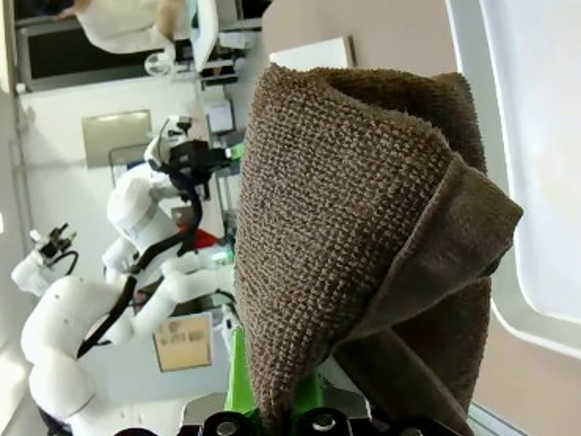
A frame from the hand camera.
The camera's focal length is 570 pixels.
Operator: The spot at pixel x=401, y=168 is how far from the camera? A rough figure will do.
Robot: 11 cm
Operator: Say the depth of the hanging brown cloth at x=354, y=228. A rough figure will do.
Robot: 11 cm
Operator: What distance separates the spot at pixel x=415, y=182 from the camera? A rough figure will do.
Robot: 11 cm
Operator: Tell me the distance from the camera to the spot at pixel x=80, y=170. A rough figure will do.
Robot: 570 cm
